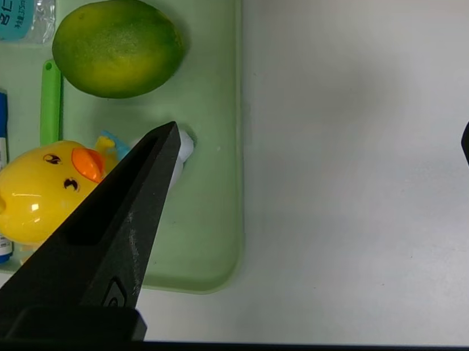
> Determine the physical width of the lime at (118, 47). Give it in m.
0.083
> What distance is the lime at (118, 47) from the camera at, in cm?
23.1
